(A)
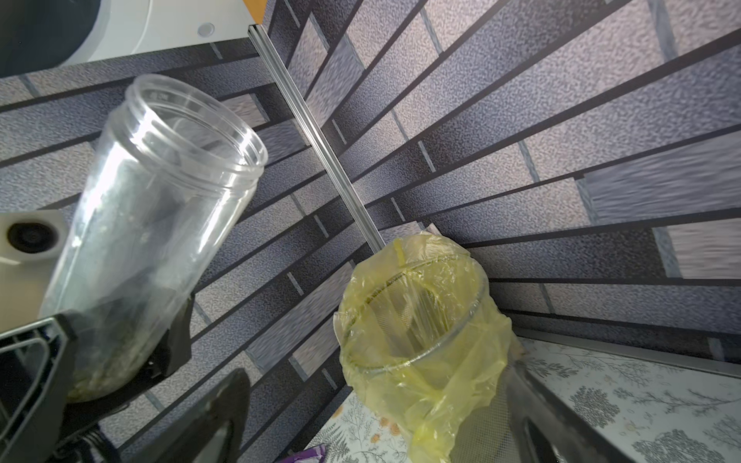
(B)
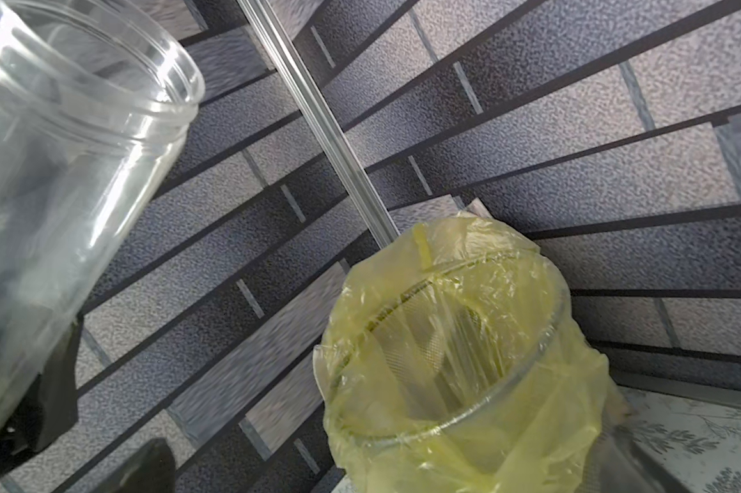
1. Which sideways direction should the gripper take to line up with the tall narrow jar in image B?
left
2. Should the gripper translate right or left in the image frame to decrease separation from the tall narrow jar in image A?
left
